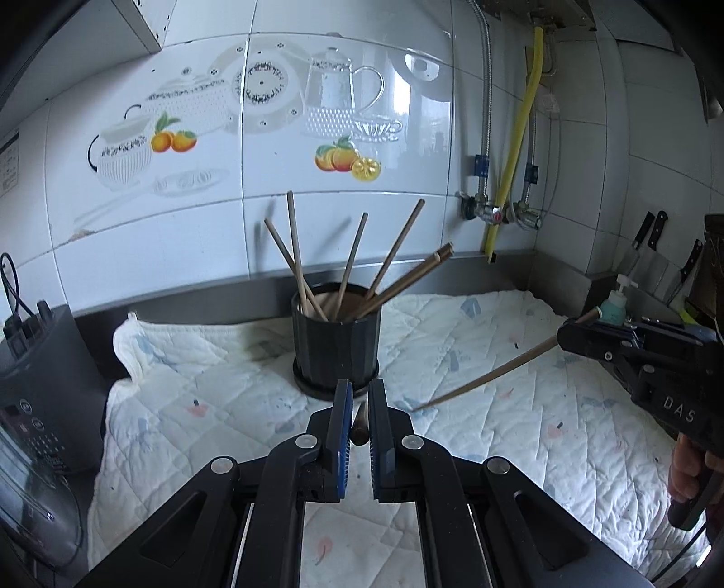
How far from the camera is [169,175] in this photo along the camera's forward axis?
0.26 meters

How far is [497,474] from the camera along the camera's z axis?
62 mm

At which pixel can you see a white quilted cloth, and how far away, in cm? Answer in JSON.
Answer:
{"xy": [498, 407], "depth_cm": 31.7}

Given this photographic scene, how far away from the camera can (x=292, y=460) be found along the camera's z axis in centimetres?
7.1

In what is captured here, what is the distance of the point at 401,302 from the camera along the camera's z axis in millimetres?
463

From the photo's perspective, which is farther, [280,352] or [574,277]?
[574,277]

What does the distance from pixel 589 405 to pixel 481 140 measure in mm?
462

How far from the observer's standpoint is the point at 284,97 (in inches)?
10.77

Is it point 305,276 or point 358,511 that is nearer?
point 358,511

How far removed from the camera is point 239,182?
309 millimetres

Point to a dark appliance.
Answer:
(41, 376)

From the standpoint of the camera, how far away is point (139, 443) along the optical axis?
22.1 cm

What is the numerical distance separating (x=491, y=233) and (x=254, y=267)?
0.45 meters

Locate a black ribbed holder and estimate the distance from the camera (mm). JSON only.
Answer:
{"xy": [336, 343], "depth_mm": 294}

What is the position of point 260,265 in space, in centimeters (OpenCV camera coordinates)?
(-14.6, -7.0, 37.8)

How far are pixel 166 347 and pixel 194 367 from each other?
0.171ft

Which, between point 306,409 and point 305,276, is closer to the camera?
point 306,409

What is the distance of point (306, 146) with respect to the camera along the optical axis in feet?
1.05

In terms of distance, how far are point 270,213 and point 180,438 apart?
1.012 ft

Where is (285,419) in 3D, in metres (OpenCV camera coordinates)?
(-0.088, 0.121, 0.294)
